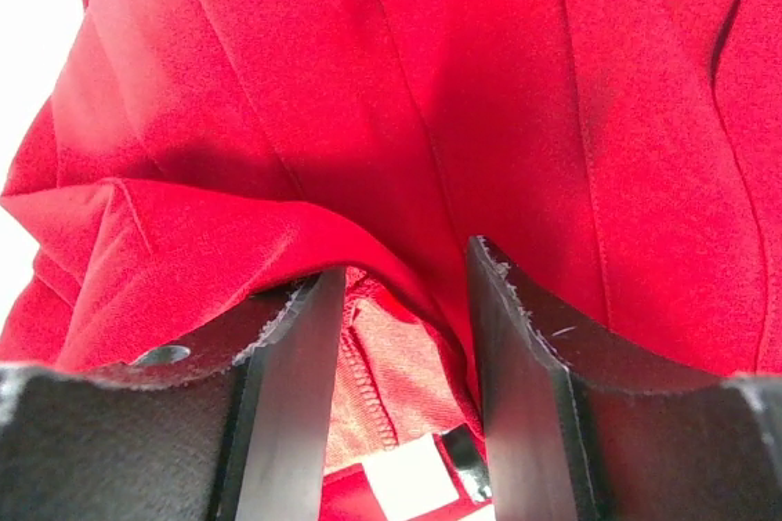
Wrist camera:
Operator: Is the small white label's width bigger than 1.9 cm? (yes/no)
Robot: Yes
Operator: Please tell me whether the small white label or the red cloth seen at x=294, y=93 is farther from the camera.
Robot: The small white label
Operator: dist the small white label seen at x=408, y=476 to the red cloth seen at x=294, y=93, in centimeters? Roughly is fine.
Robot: Approximately 16 cm
